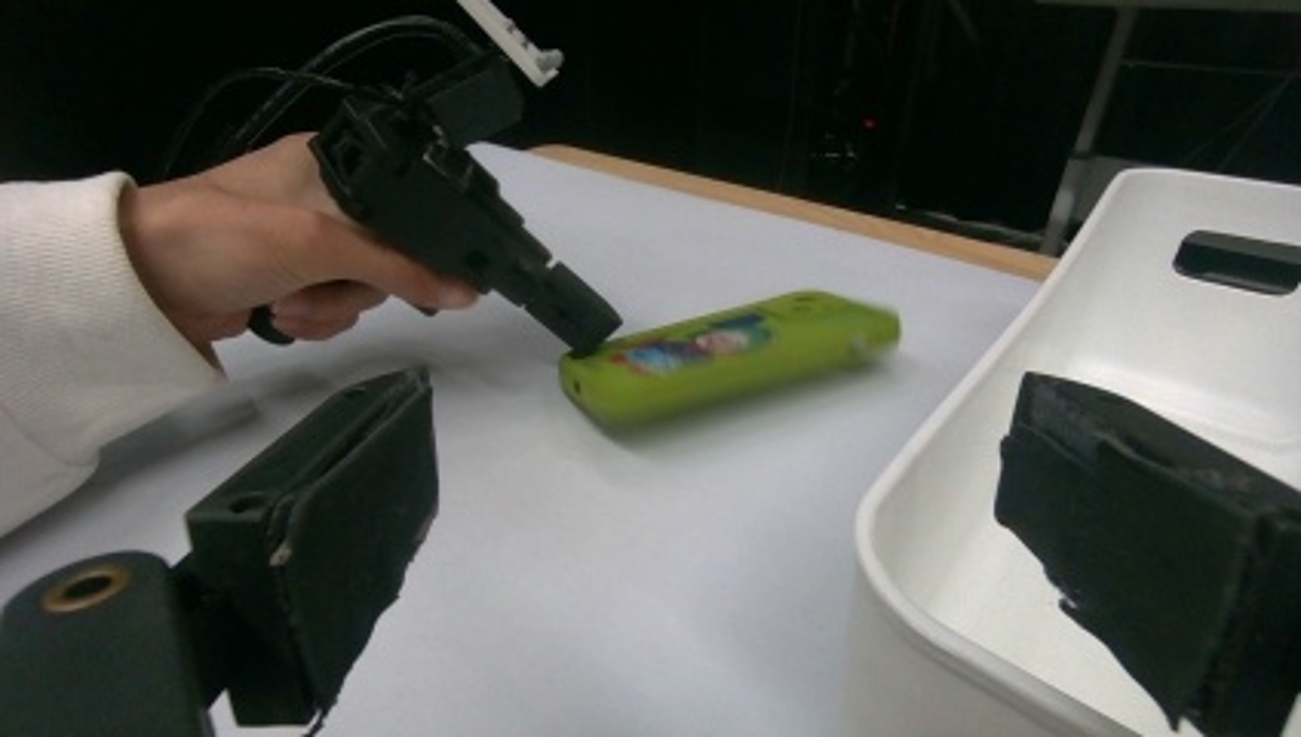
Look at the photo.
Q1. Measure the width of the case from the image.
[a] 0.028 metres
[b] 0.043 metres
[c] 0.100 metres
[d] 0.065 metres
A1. b

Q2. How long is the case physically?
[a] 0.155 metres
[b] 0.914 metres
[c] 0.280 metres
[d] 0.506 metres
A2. a

